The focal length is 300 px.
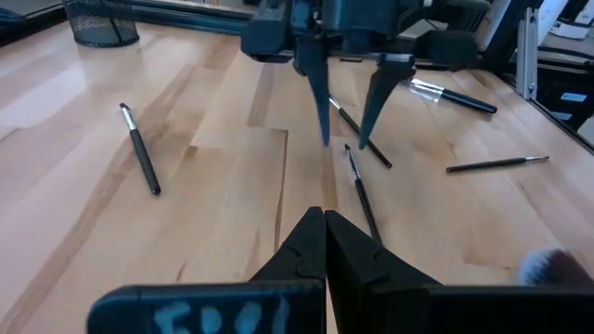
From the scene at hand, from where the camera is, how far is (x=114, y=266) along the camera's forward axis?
170 millimetres

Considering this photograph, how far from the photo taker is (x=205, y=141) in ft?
0.894

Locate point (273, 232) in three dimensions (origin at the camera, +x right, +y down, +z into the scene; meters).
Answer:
(-0.018, 0.042, 0.203)

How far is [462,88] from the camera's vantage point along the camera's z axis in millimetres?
454

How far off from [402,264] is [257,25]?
22.2 cm

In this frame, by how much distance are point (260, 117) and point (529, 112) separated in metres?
0.380

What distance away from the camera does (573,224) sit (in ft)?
0.819

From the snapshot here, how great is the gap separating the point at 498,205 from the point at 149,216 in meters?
0.278

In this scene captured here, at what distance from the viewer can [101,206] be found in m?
0.202

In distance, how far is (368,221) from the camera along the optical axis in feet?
0.729

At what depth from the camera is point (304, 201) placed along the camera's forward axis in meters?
0.230

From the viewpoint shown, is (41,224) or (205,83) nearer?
(41,224)

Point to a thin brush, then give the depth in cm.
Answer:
(359, 190), 24.6 cm

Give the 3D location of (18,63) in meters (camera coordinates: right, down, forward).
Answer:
(-0.318, -0.120, 0.336)

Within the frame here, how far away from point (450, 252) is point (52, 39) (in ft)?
1.739

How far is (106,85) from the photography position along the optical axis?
1.066 ft

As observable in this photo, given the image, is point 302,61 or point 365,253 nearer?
point 365,253

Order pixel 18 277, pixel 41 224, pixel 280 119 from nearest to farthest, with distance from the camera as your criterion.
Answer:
pixel 18 277 → pixel 41 224 → pixel 280 119
